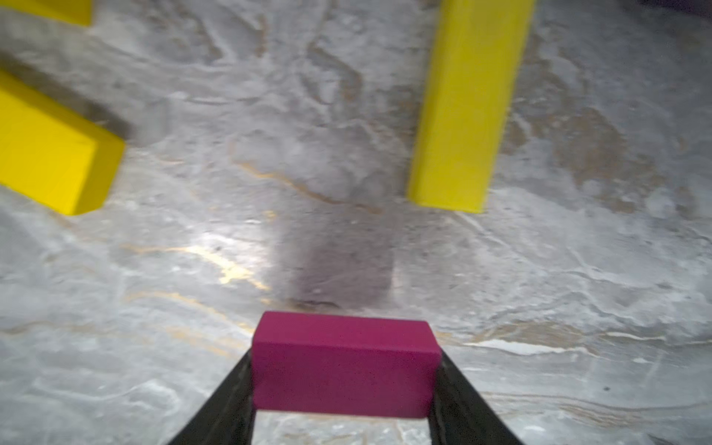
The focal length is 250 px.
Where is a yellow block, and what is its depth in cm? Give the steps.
Position in the image: (483, 30)
Endpoints: (426, 92), (507, 108)
Span in pixels = √((507 - 426)² + (108 - 92)²) = 83 px
Real span ≈ 3.1 cm
Distance = focal length · real span / span in pixels = 250 · 3.1 / 83 = 9.3 cm
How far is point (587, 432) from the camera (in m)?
0.156
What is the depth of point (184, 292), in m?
0.119
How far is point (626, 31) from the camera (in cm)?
10.6
